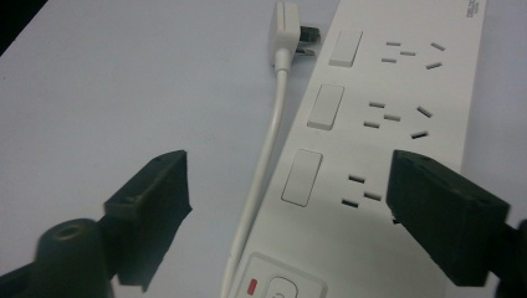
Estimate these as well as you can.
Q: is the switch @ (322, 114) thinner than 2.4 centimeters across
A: yes
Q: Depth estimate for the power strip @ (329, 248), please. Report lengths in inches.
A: 4.9
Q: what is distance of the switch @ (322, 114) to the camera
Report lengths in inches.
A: 6.0
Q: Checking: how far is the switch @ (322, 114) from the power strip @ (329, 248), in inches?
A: 2.8
